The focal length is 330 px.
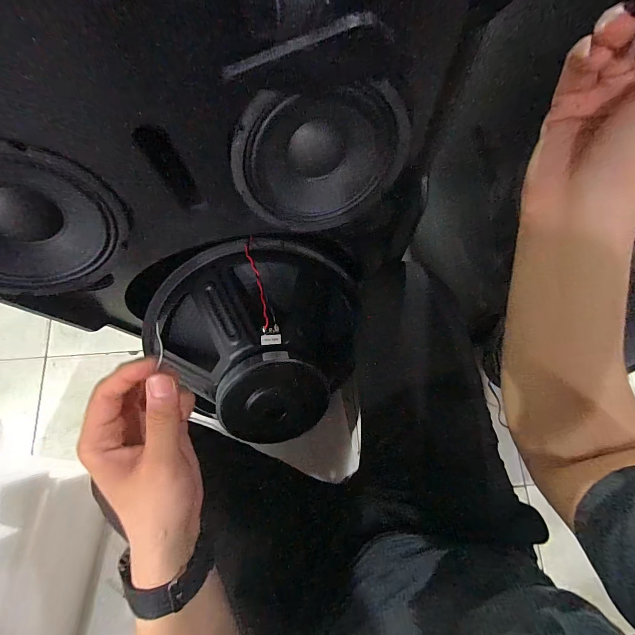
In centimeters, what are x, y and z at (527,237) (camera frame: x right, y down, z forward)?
(13.4, -5.1, 20.8)

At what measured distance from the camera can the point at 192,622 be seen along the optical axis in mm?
260

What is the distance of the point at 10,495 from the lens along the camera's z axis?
54.2 cm

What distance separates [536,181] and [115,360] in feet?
3.062

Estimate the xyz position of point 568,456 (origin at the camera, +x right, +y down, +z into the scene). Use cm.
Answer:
(20.9, 11.6, 27.0)

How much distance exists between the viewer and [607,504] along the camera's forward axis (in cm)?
22.4

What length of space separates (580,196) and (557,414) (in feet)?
0.571

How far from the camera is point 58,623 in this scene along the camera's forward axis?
0.662m

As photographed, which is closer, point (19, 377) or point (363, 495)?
point (363, 495)

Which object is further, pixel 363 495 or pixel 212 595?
pixel 363 495

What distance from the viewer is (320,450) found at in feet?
2.562

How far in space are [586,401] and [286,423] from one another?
410mm

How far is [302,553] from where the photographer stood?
0.481 m

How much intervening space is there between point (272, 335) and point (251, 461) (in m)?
0.223

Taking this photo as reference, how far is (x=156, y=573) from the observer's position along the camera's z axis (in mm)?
229

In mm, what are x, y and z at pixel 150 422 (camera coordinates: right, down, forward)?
(-114, 71, 223)

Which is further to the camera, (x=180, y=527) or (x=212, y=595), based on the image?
(x=212, y=595)

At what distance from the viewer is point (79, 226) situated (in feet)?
1.070

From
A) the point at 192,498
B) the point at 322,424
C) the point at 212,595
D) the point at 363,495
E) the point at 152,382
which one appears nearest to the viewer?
the point at 152,382

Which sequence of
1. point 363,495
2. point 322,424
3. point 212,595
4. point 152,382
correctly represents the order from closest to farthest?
point 152,382 < point 212,595 < point 363,495 < point 322,424

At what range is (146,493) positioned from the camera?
217 mm

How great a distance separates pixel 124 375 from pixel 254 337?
1.009 feet

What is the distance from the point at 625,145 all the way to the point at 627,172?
0.013 meters
